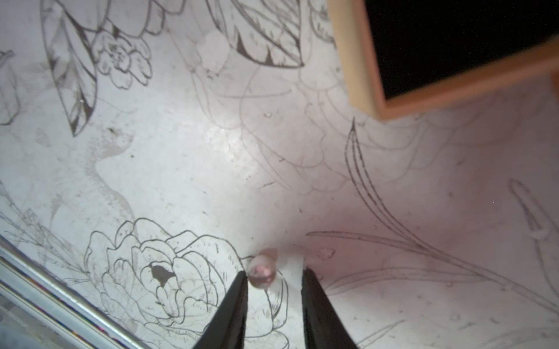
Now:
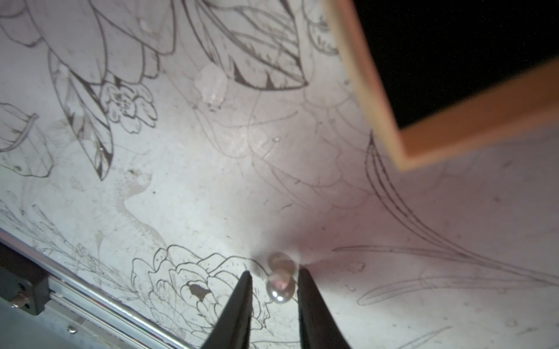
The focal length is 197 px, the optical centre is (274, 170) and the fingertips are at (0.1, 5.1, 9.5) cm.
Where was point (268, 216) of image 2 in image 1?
[249, 193]
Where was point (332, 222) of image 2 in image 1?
[309, 205]
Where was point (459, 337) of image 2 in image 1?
[411, 332]
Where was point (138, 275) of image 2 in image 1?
[94, 251]
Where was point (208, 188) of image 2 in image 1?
[192, 157]
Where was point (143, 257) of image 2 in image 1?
[105, 230]
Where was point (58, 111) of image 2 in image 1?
[40, 52]
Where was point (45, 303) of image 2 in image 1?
out of view
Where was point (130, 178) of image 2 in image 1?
[108, 137]
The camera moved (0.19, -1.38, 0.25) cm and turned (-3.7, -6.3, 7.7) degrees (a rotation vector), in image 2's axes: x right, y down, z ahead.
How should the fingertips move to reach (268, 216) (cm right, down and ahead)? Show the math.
In image 1: (249, 193)
Lens distortion: small
With the camera's turn undone = (249, 193) rotated by (3.7, 6.3, -7.7) degrees = (273, 182)
Shift in y = 182 - 216 = -34 px
Pixels from centre = 182 - 170 = 12 px
Depth = (focal length * move down - pixels from centre * move ahead) / shift = (197 * (-1.38) - 12 * 0.25) / (-34) = (-271.86 - 3) / (-34) = -274.86 / (-34) = 8.1 cm
Right of the camera = (x - centre x) * depth / focal length = (268 - 274) * 8.1 / 197 = -0.2 cm
Down from the camera = (y - centre y) * depth / focal length = (216 - 170) * 8.1 / 197 = 1.9 cm
From the fingertips = (right, down, depth) - fingertips = (-0.2, 1.9, 8.1) - (0.1, 5.1, 9.5) = (-0.3, -3.2, -1.4) cm
Between the fingers? no
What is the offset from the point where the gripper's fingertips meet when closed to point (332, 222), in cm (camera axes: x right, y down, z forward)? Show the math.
In image 1: (309, 205)
Lens distortion: small
With the camera's turn undone = (309, 205) rotated by (3.7, 6.3, -7.7) degrees = (335, 186)
Shift in y = 186 - 222 = -36 px
Pixels from centre = 186 - 170 = 16 px
Depth = (focal length * move down - pixels from centre * move ahead) / shift = (197 * (-1.38) - 16 * 0.25) / (-36) = (-271.86 - 4) / (-36) = -275.86 / (-36) = 7.7 cm
Right of the camera = (x - centre x) * depth / focal length = (332 - 274) * 7.7 / 197 = 2.3 cm
Down from the camera = (y - centre y) * depth / focal length = (222 - 170) * 7.7 / 197 = 2.0 cm
From the fingertips = (right, down, depth) - fingertips = (2.3, 2.0, 7.7) - (0.1, 5.1, 9.5) = (2.2, -3.1, -1.8) cm
Between the fingers? no
